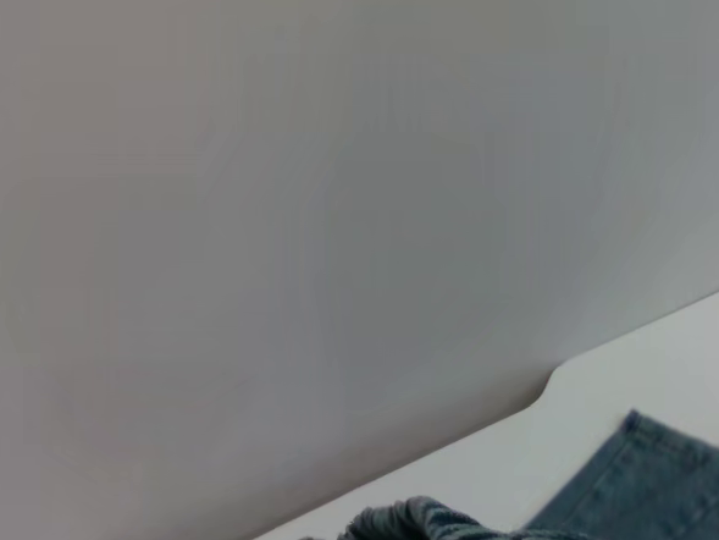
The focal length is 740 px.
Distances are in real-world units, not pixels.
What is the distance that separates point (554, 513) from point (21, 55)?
0.395m

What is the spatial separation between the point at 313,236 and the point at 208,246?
0.059 meters

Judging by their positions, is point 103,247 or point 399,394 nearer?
point 103,247

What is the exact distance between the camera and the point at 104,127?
313 mm

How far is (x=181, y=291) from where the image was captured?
0.378m

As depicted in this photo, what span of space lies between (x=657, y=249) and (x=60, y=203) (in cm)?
43.8

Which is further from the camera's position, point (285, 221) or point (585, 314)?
point (585, 314)

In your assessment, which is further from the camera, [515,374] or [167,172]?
[515,374]

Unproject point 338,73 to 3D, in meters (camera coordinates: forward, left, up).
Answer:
(0.356, 0.010, 0.094)

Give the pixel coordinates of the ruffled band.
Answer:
(425, 530)

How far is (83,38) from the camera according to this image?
0.954 feet

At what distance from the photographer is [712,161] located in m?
0.550

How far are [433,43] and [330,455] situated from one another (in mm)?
281

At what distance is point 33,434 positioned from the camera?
37.7 centimetres

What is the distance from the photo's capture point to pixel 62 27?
28.5 cm

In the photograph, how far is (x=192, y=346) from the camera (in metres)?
0.400

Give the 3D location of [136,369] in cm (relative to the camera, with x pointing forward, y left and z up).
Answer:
(38.9, 11.7, -5.2)

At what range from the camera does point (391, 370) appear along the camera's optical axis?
1.623ft
